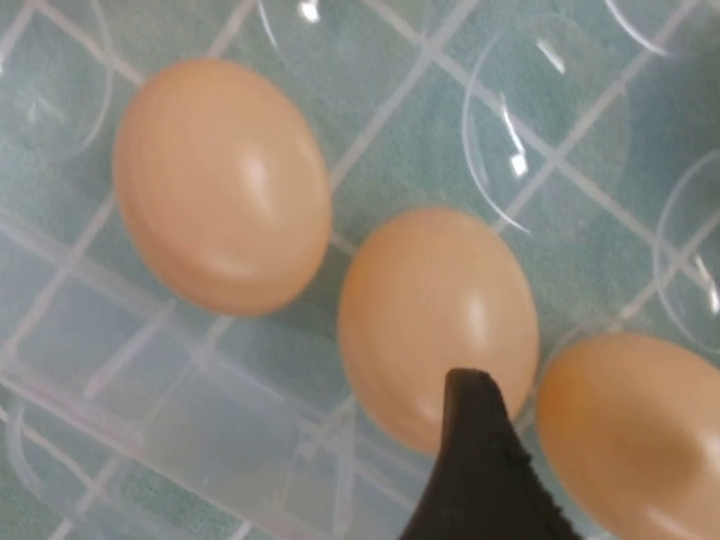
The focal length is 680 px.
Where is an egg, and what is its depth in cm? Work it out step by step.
Position in the image: (221, 171)
Endpoints: (173, 65), (271, 309)
Size in the image = sqrt((271 - 173)^2 + (309 - 65)^2) = 263 px
True size ≈ 5.2 cm
Distance from the camera = focal length * true size / size in the image = 680 * 5.2 / 263 = 13.4 cm
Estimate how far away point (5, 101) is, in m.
0.168
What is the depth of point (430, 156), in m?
0.165
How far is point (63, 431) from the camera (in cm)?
18.9
